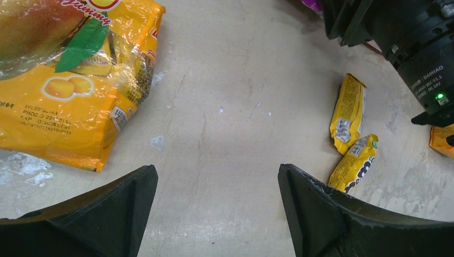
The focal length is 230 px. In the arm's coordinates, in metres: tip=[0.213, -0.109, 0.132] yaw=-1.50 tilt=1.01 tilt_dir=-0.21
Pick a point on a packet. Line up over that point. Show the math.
Packet: at (354, 166)
Spot straight below the gripper: (178, 164)
Gap right in the image ≈ 0.240 m
Gap up in the image ≈ -0.002 m
Image right, in the arm's axes = (cos(yaw), sin(yaw)) = (cos(-1.50), sin(-1.50)) = (0.071, -0.997)
Image up, in the arm's axes = (-sin(yaw), cos(yaw)) = (0.997, 0.071)
Move = gap right · image right + gap up · image up = 0.240 · (0.071, -0.997) + (-0.002) · (0.997, 0.071) = (0.015, -0.239) m
Goal = tip + move = (0.213, -0.109) + (0.015, -0.239) = (0.228, -0.348) m
Length of the move = √(0.015² + (-0.239)²) = 0.239 m
Lined up to begin with (within 0.02 m)? 0.239 ≥ 0.02, so no
